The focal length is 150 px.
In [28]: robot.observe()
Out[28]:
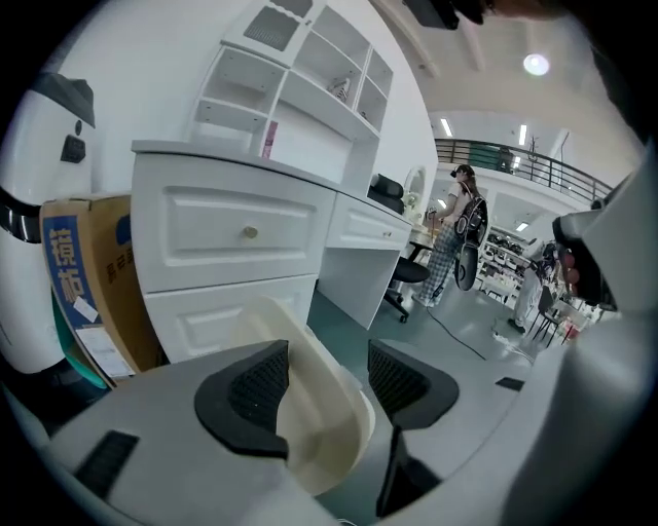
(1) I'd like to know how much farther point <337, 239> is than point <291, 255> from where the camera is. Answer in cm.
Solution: 8.2 cm
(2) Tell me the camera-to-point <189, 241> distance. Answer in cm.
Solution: 20.3 cm
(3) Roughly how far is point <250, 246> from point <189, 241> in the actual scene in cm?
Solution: 10.9 cm
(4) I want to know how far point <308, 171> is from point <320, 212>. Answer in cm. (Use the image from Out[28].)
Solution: 80.1 cm
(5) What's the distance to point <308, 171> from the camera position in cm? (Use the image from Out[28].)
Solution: 96.3 cm
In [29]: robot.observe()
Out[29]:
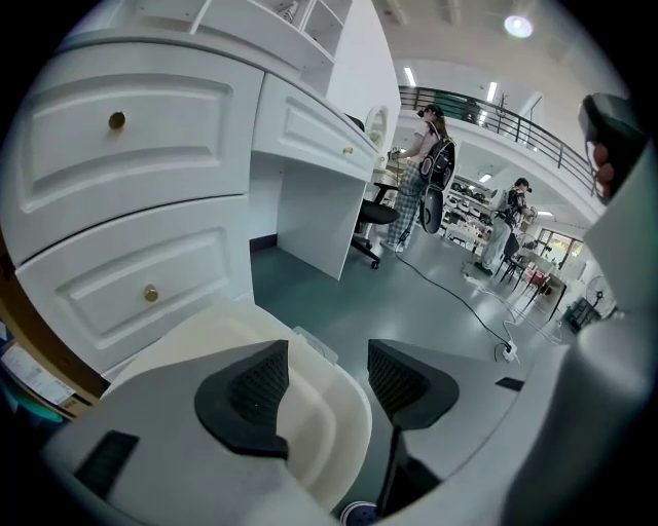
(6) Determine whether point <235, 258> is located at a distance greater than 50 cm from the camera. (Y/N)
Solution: N
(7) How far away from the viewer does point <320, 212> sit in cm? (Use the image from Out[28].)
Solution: 35.7 cm
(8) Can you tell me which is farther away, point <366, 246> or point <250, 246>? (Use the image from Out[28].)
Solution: point <366, 246>
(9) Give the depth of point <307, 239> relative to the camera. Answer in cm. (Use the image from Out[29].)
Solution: 105.8 cm
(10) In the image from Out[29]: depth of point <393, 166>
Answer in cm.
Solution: 184.0 cm
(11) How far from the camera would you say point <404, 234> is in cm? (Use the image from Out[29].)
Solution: 168.7 cm
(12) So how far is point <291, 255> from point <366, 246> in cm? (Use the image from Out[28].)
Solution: 29.9 cm
